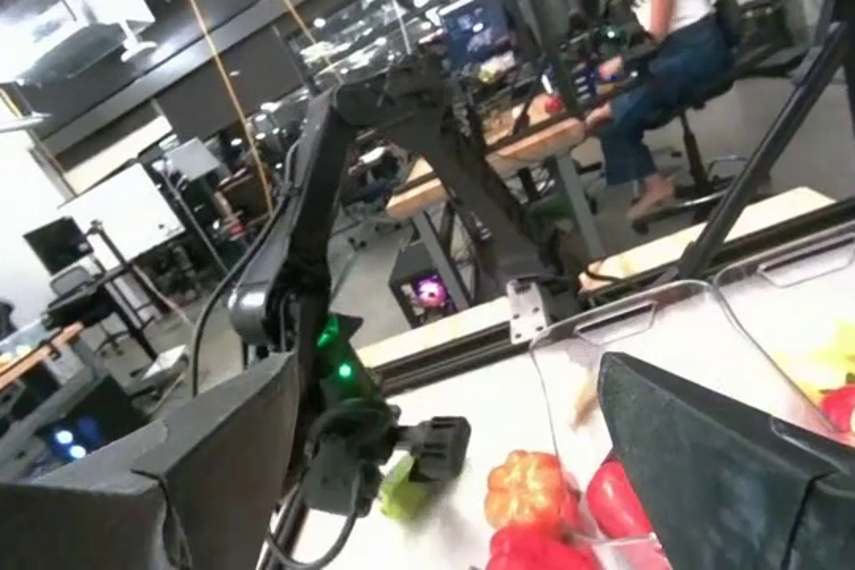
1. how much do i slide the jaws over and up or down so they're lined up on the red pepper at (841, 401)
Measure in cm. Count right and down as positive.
[27.9, 12.7]
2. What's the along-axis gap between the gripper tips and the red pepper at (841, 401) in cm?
19.4
